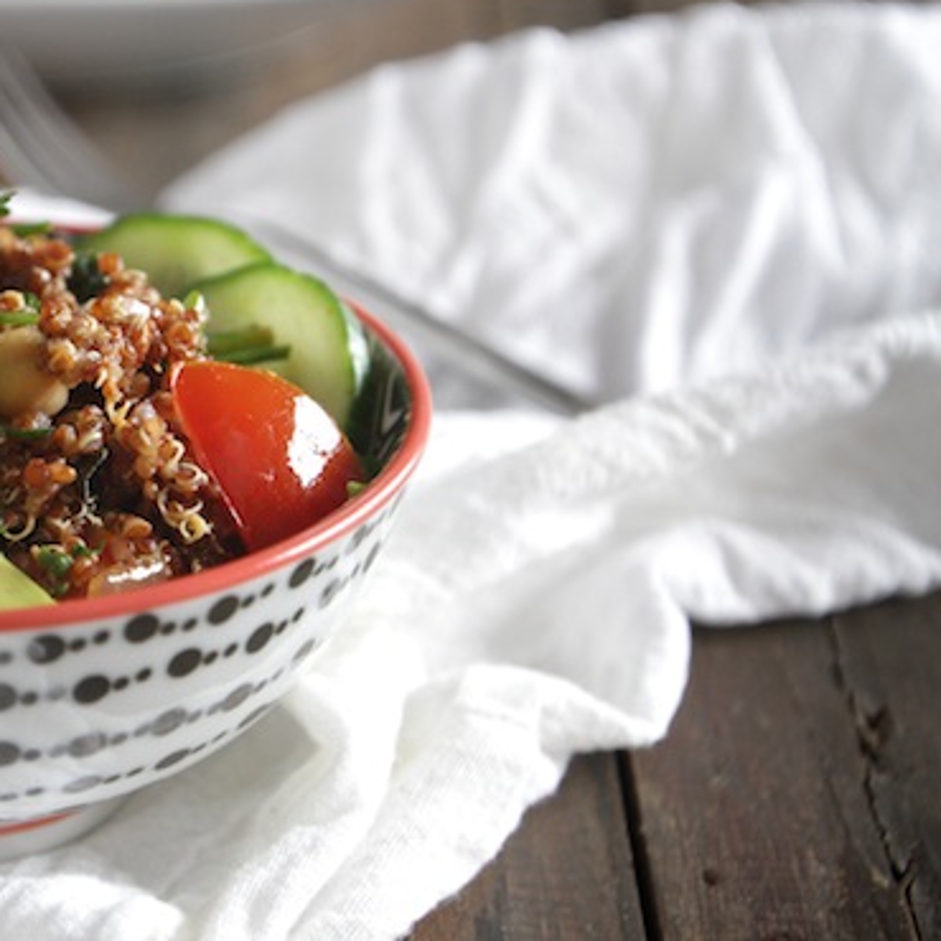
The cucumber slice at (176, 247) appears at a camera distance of 16.3 inches.
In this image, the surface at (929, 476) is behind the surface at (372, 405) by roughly 2.5 inches.
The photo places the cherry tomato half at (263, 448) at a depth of 14.5 inches.
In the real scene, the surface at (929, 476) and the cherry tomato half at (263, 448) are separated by 5.7 inches, point to point.
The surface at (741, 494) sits 18.3 inches from the camera.
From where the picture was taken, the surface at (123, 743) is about 14.0 inches away.
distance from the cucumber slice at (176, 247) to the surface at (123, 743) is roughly 3.3 inches
